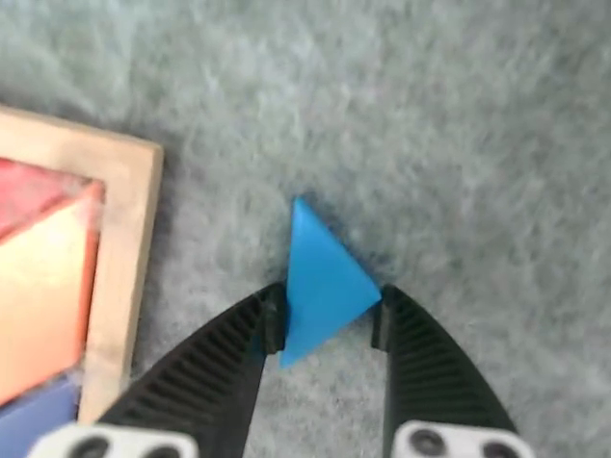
Compute the norm of the vector from the surface at (133, 156) to the surface at (565, 211).
Answer: About 4.2 inches.
Along the viewing direction, how far away is the surface at (159, 48)?
Answer: About 3.8 inches.
Looking at this photo, what's the depth of the surface at (133, 156)?
Answer: About 3.8 inches.
Which has the lower depth value, the surface at (565, 211) or the surface at (169, 375)?
Answer: The surface at (169, 375).
Camera-to-surface at (436, 408) range?
Answer: About 3.3 inches.
